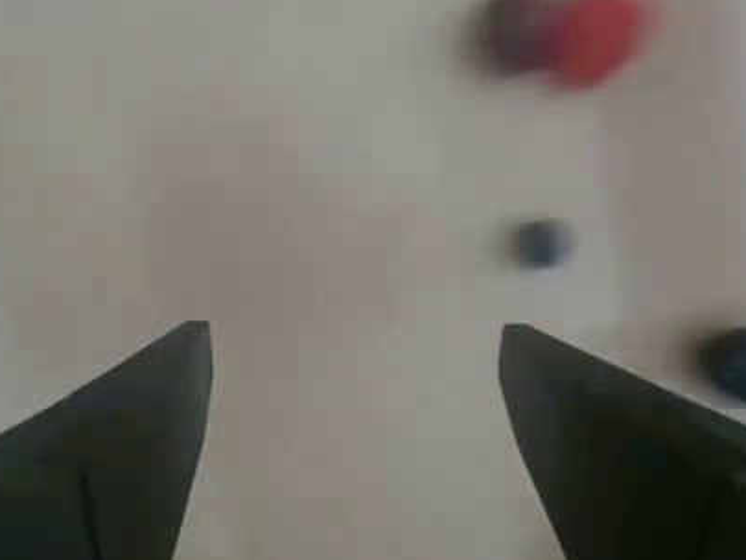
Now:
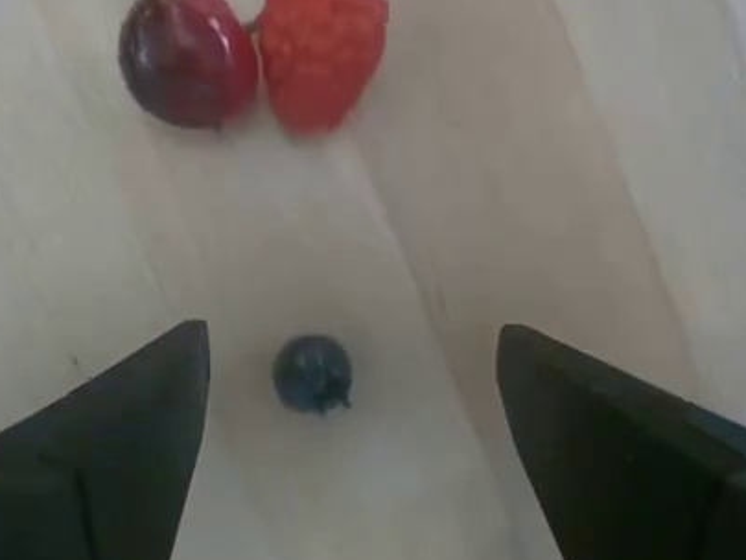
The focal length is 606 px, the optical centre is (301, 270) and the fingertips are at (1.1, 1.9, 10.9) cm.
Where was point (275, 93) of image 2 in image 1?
[567, 60]
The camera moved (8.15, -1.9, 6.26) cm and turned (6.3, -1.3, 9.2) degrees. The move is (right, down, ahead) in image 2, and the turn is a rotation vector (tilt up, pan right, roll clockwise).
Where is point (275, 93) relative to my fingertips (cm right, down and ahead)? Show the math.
Match in image 1: (567, 60)
Lens distortion: small
Without the rotation = (567, 60) rotated by (-6.3, 1.3, -9.2) degrees = (543, 91)
Disparity in x = 543 − 275 = 268 px
Pixels from centre = 543 − 301 = 242 px
Depth = (focal length × move right − pixels from centre × move ahead) ÷ disparity = (606 × 8.15 − 242 × 6.26) ÷ 268 = (4938.9 − 1514.92) ÷ 268 = 3423.98 ÷ 268 = 12.8 cm
Right of the camera = (x − centre x) × depth ÷ focal length = (275 − 301) × 12.8 ÷ 606 = -0.5 cm
Down from the camera = (y − centre y) × depth ÷ focal length = (93 − 270) × 12.8 ÷ 606 = -3.7 cm
Offset = (right, down, depth) − fingertips = (-0.5, -3.7, 12.8) − (1.1, 1.9, 10.9) = (-1.6, -5.6, 1.9) cm
Between the fingers? no
